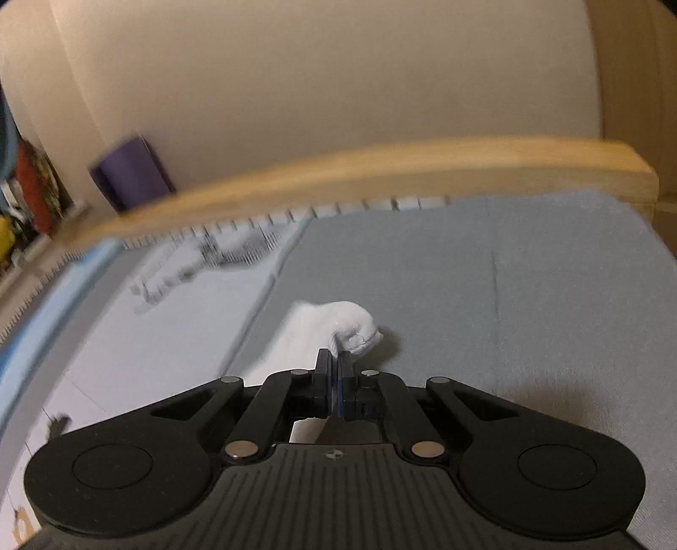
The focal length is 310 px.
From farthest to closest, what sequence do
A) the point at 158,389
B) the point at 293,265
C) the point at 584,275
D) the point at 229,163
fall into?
the point at 229,163 > the point at 293,265 > the point at 158,389 > the point at 584,275

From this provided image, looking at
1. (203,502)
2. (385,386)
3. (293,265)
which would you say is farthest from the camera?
(293,265)

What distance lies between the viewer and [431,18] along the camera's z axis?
440mm

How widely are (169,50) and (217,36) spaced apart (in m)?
0.182

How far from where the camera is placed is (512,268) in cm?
19.5

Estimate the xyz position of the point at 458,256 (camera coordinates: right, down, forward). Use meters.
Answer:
(0.090, -0.020, 0.222)

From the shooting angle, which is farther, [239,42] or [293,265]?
[239,42]

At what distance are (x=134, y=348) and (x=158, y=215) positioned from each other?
33.1 centimetres

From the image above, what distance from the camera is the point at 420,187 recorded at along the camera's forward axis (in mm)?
308

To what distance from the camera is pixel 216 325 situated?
26.5 centimetres

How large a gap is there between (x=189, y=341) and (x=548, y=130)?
0.723 metres

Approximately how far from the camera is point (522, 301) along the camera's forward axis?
17.4 centimetres

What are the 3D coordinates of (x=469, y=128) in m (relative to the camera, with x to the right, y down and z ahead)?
(0.279, -0.327, 0.572)

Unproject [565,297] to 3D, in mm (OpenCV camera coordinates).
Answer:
(144, 9, 163)

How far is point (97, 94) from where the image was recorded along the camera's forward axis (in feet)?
2.515

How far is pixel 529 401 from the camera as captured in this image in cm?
13.1

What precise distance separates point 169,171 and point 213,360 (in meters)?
0.953

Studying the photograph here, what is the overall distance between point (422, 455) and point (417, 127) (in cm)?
69.2

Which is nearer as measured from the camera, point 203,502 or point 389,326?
point 203,502

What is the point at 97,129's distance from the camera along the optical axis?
871 millimetres

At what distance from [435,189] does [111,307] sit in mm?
471

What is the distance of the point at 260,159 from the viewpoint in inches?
31.64
